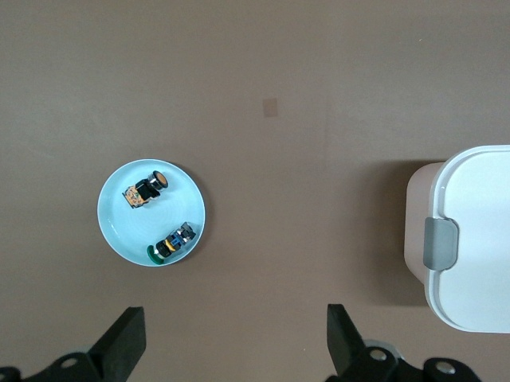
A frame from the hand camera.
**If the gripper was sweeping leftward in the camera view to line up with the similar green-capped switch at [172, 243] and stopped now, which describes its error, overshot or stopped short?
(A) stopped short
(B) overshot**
(A) stopped short

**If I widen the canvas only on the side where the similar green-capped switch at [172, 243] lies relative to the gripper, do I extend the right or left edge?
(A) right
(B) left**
(B) left

